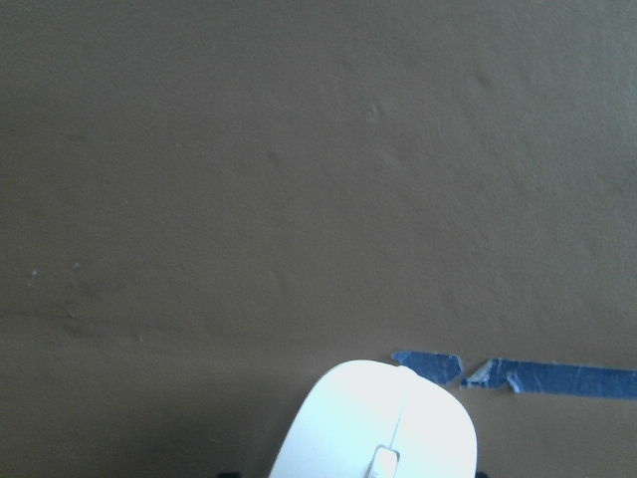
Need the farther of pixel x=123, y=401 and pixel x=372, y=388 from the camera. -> pixel x=123, y=401
